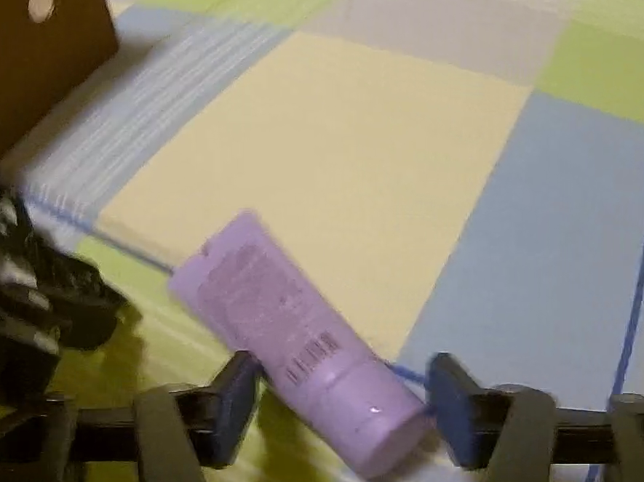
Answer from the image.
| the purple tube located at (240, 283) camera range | 0.183 m |
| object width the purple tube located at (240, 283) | 0.029 m |
